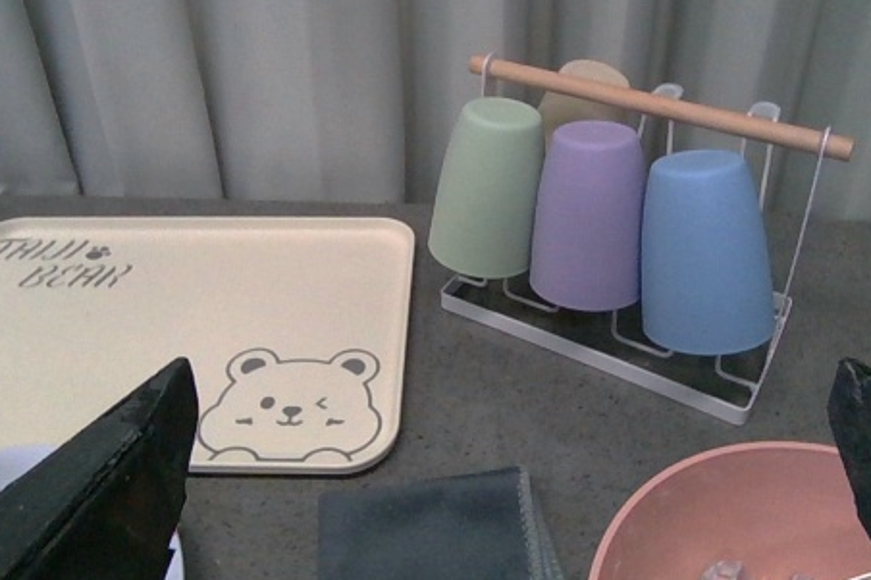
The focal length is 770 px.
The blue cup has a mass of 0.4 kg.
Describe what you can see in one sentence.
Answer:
A grey tabletop in front of a grey curtain holds a cream tray with a winking bear on it, a rack of upside-down pastel cups, a folded dark cloth and a pink bowl, with dark gripper fingers at the edges.
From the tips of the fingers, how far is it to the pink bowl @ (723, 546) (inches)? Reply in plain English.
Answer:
About 12.0 in straight-line.
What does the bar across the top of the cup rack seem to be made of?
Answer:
It seems to be made of wood.
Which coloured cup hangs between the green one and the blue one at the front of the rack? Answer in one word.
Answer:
Purple
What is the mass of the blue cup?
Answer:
The blue cup has a mass of 0.4 kg.
